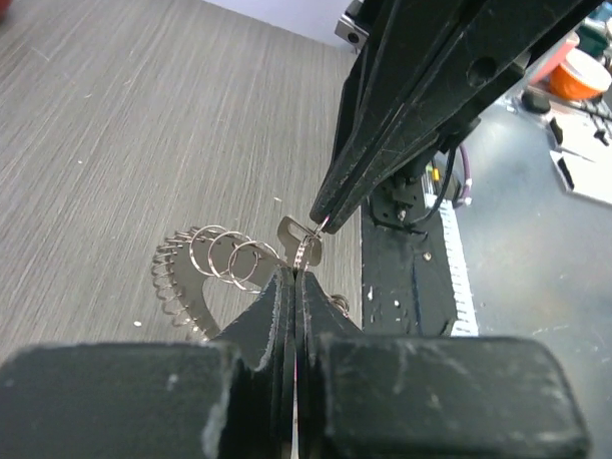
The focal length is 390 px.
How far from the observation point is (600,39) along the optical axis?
85.6 cm

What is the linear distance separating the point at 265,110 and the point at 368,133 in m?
0.38

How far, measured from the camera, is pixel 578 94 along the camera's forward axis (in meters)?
0.78

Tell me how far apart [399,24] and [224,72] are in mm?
432

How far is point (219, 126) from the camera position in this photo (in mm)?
451

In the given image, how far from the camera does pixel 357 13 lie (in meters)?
0.18

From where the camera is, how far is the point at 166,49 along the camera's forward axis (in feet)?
1.64

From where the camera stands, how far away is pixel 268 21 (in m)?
0.63

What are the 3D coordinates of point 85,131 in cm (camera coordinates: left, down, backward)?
(22.1, -9.8, -38.9)

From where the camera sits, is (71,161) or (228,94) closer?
(71,161)

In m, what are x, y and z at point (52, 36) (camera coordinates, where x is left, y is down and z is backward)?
(0.295, -0.224, -0.449)

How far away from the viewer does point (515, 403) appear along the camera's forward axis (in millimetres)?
31

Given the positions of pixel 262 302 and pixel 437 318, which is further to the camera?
pixel 437 318

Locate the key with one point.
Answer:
(293,238)

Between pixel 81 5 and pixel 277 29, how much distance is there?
0.894 ft

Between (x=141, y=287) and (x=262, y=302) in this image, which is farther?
(x=141, y=287)

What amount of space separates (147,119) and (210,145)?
0.239 feet

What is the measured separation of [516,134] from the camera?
656 millimetres
